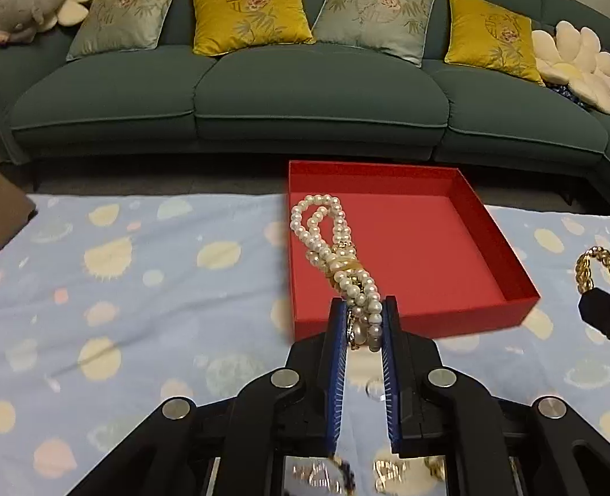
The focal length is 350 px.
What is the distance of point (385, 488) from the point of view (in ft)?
0.713

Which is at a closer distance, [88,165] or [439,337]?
[439,337]

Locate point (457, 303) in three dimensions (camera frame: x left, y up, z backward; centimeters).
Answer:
(-15.9, -6.1, -34.8)

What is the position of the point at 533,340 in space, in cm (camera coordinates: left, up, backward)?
(-23.3, -10.3, -30.7)

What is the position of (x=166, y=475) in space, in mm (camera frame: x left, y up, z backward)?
(25, -39, -49)

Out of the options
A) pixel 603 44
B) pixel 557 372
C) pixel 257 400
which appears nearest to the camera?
pixel 257 400

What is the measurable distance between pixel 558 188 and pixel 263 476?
1638 millimetres

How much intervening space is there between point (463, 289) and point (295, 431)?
346 mm

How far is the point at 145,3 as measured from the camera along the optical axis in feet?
3.172

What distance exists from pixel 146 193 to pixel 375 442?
1.079 meters

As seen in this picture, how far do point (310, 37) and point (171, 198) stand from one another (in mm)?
935

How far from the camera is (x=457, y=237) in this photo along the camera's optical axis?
423mm

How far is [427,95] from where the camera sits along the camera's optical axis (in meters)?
0.883

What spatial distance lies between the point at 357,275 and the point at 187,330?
0.233m

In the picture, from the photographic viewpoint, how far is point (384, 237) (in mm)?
418

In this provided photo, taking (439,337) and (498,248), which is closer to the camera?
(439,337)

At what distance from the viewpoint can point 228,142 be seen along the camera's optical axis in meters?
0.948

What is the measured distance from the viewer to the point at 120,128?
85.4cm

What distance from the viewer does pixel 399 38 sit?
3.464 ft

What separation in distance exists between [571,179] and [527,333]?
1260mm

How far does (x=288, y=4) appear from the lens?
1.039 m

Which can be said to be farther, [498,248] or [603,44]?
[603,44]

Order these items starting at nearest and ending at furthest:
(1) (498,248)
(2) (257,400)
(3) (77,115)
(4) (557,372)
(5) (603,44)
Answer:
1. (2) (257,400)
2. (4) (557,372)
3. (1) (498,248)
4. (3) (77,115)
5. (5) (603,44)
